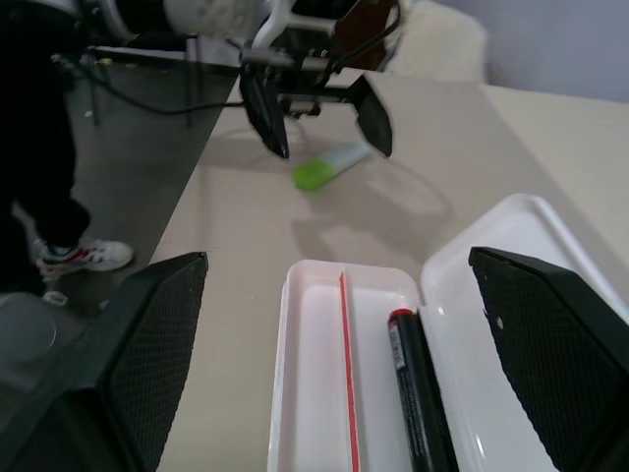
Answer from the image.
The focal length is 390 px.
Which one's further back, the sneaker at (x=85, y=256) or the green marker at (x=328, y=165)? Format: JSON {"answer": "sneaker"}
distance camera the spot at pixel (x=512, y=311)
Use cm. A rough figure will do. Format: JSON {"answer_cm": 8}
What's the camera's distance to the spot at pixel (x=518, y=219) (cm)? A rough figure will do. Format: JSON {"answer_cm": 23}
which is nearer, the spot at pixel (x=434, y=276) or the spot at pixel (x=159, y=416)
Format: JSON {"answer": "spot at pixel (x=159, y=416)"}
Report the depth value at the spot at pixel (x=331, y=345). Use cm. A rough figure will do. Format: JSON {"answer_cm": 25}
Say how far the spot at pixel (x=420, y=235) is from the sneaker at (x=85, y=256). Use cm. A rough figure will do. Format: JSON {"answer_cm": 113}
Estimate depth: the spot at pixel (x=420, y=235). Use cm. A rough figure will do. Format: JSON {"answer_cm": 35}
